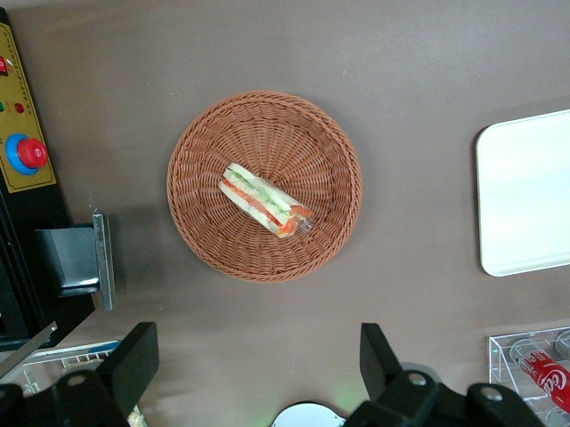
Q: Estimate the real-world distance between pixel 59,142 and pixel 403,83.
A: about 55.5cm
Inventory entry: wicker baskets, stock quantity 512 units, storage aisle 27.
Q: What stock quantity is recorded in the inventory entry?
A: 512 units
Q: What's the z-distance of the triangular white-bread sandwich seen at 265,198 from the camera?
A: about 47.7cm
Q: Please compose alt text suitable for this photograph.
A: An overhead view of a wrapped sandwich in a woven basket on a grey surface, with a robotic gripper at the lower edge.
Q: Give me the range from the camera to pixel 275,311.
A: about 64.1cm
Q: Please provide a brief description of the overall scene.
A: A wrapped sandwich rests in a round, reddish-brown wicker basket on a grey surface. A white tray and a clear container holding a red bottle are on the right, while a black machine with a yellow control panel and a red button stands on the left. Dark gripper fingers are visible along the bottom edge.
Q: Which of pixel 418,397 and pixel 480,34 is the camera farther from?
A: pixel 480,34
